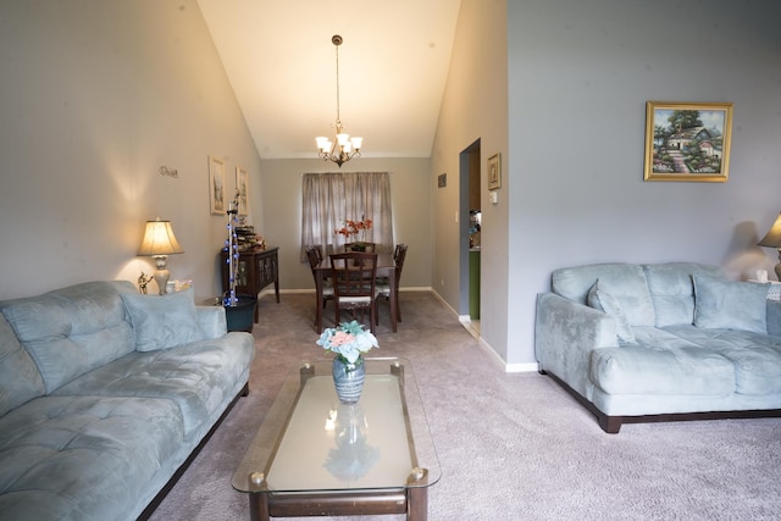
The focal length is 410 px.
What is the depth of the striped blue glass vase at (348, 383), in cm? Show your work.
Edge pixels: (344, 359), (344, 404)
Real size: about 20.3 cm
Apparent size = 404 - 359 = 45 px
Depth = focal length * real size / apparent size = 410 * 20.3 / 45 = 185.0 cm
